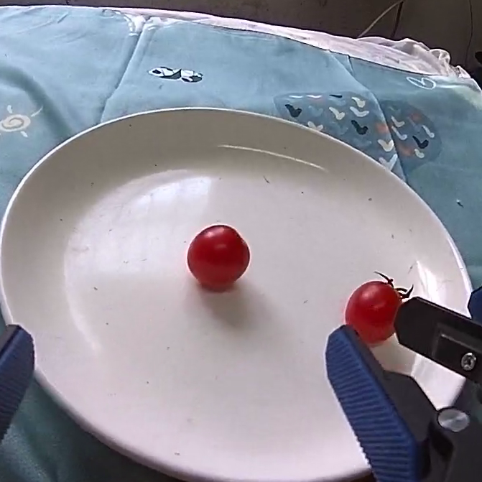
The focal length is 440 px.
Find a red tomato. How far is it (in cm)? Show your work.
Position in the image: (215, 256)
Opposite edges: (193, 275), (242, 238)
Apparent size = sqrt((242 - 193)^2 + (275 - 238)^2) = 61 px
True size: about 3.0 cm
Distance = focal length * true size / apparent size = 440 * 3.0 / 61 = 21.6 cm
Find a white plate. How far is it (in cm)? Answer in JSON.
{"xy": [212, 388], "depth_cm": 18.5}
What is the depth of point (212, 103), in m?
0.382
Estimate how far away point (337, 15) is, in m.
1.011
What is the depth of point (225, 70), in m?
0.438
